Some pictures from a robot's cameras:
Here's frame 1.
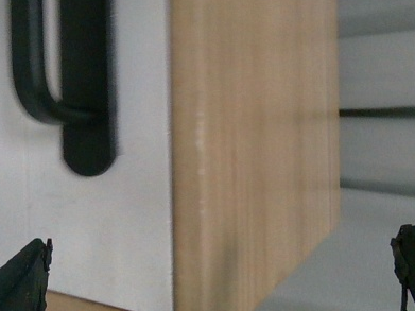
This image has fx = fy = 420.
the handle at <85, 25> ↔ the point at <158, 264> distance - 0.094 meters
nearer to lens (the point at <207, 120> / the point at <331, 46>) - the point at <207, 120>
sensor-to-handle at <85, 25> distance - 0.155 meters
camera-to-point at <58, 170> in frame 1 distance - 0.179 meters
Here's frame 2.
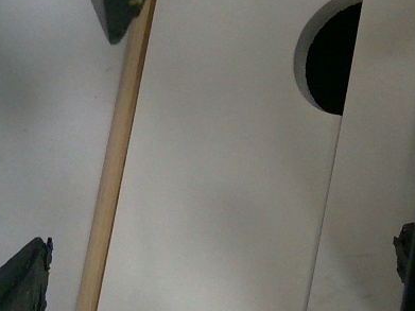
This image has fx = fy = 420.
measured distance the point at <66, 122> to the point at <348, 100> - 0.128 meters
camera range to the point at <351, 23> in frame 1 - 0.416 meters
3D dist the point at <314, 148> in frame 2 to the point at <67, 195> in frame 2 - 0.121 meters
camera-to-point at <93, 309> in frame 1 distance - 0.172 meters
